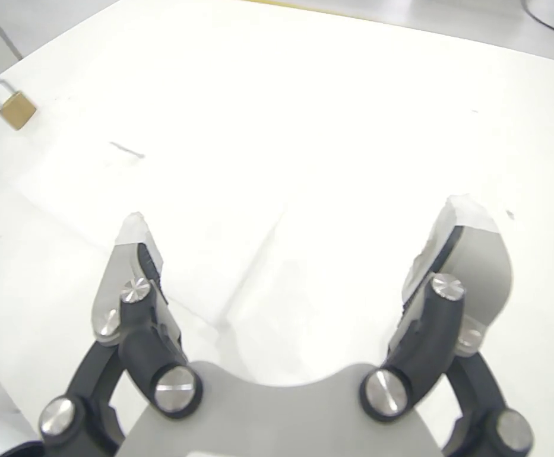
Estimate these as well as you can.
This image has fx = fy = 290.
(1) how much behind point (548, 431) is point (540, 161)
I need it in cm.
Solution: 8.2
(2) how much behind point (136, 339) is the key at (125, 150)
I need it in cm.
Solution: 24.0
(3) how much behind point (264, 300) is point (125, 168)
I need it in cm.
Solution: 7.8
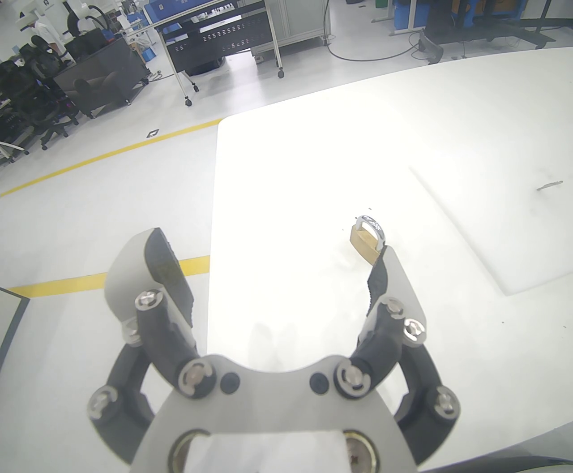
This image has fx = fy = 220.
(4) how much behind the lock at (369, 241) is point (188, 260)
I need it in cm.
Solution: 96.9
(5) how much behind point (249, 288) is point (80, 332)
I need it in cm.
Solution: 85.5
(6) how much behind point (349, 87) is point (208, 52)
I need it in cm.
Solution: 167.5
